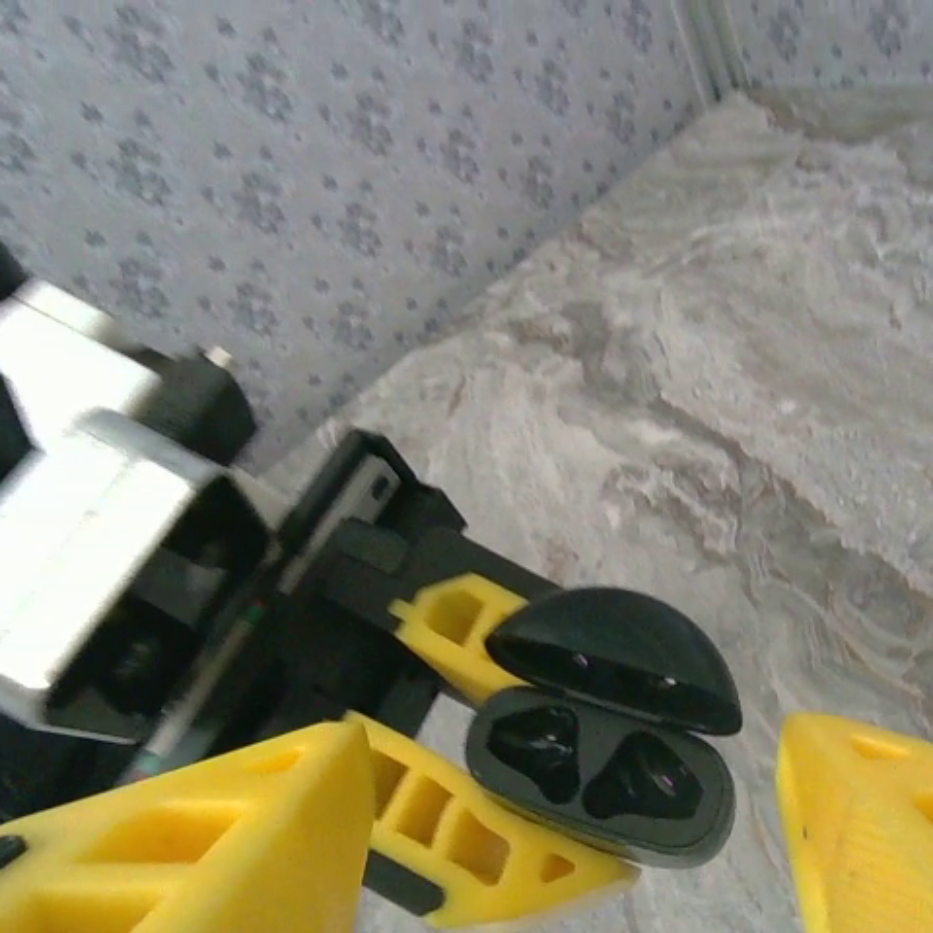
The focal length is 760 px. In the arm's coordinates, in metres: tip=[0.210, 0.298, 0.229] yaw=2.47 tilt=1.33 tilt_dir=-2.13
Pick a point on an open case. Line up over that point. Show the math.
Open case: at (603, 749)
Where the gripper would land: (689, 881)
Error right in the image ≈ -0.011 m
Error up in the image ≈ 0.022 m
Image right, in the arm's axes = (cos(yaw), sin(yaw)) = (cos(2.47), sin(2.47)) = (-0.783, 0.622)
Image up, in the arm's axes = (-sin(yaw), cos(yaw)) = (-0.622, -0.783)
Move = error right · image right + error up · image up = -0.011 · (-0.783, 0.622) + 0.022 · (-0.622, -0.783) = (-0.005, -0.024) m
New position = tip + move = (0.210, 0.298) + (-0.005, -0.024) = (0.205, 0.274) m
Distance to move = √((-0.005)² + (-0.024)²) = 0.025 m
Lined up to begin with (within 0.02 m)? 0.025 ≥ 0.02, so no
